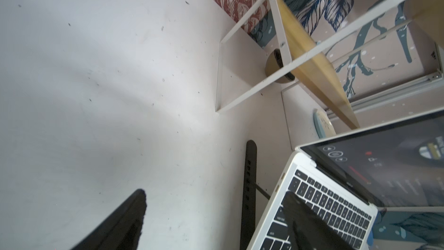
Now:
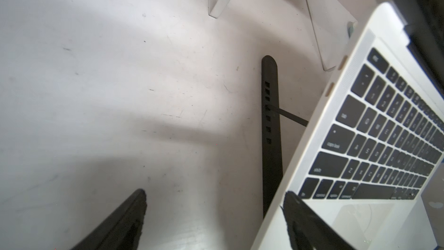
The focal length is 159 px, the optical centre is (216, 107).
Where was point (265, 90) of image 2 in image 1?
[247, 166]
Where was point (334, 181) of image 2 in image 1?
[282, 242]
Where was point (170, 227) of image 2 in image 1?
out of view
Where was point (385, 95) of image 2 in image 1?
[309, 191]
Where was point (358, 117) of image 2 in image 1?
hidden
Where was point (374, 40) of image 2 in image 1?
[297, 166]
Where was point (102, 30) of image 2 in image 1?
[157, 126]
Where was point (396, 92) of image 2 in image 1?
[316, 189]
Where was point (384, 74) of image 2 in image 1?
[306, 180]
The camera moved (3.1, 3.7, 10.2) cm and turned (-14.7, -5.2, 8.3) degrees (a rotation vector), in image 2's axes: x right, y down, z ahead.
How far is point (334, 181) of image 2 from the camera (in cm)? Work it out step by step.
In image 1: (282, 242)
Lens distortion: small, but non-square pixels can throw off triangulation
Depth by eye ≈ 12.3 cm
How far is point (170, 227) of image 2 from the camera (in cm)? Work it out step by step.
In image 1: out of view, so can't triangulate
Depth by eye ≈ 12.0 cm
